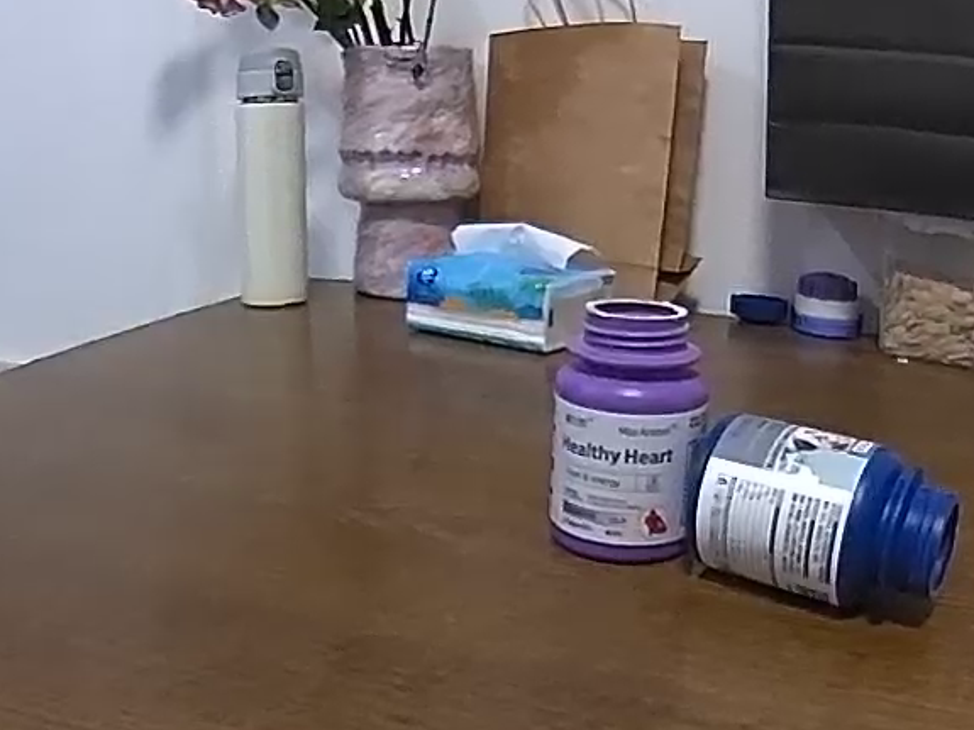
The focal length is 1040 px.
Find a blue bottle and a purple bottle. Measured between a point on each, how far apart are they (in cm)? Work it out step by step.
Blue bottle: pixel (824, 515), depth ~ 36.0 cm
Purple bottle: pixel (629, 456), depth ~ 40.7 cm
Difference in the image plane ~ 6.8 cm
Depth difference = 40.7 - 36.0 = 4.7 cm
Total distance = sqrt(difference in the image plane**2 + depth difference**2) = sqrt(6.8**2 + 4.7**2) = 8.3 cm
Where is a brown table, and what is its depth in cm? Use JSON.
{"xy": [307, 651], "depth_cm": 35.7}
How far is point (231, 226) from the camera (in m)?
1.155
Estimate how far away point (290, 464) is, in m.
0.541
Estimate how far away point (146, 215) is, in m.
1.198
